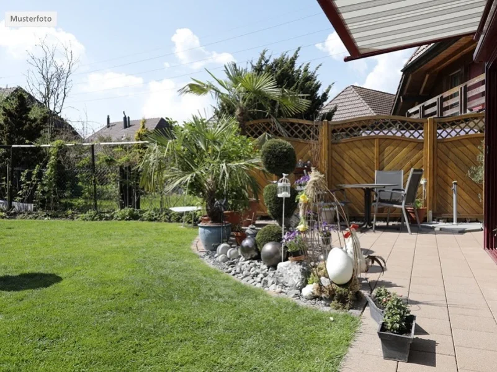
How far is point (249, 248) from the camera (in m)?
4.945
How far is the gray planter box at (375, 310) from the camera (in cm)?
292.2
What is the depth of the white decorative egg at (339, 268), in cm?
335.0
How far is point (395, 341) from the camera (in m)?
2.402
